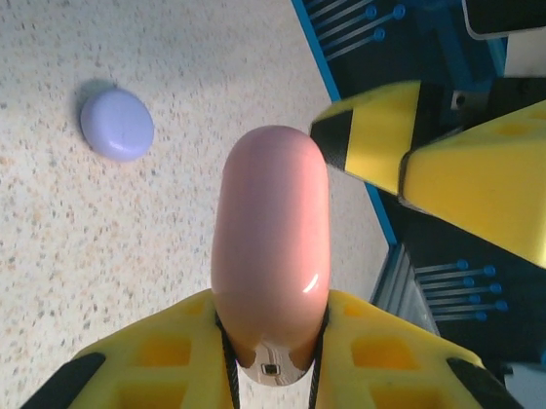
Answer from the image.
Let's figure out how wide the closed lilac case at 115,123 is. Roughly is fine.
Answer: Roughly 5 cm.
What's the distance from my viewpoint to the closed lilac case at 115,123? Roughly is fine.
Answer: Roughly 24 cm.
